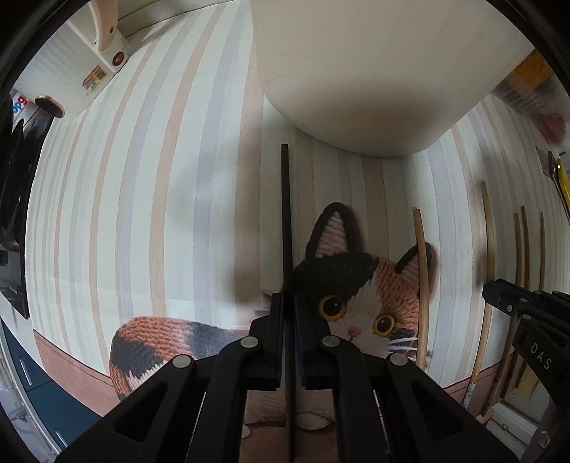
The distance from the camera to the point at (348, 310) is 0.12 meters.
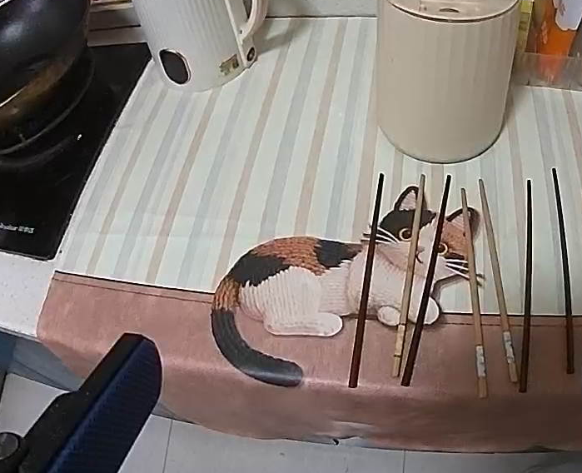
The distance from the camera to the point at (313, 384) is 0.45 meters.
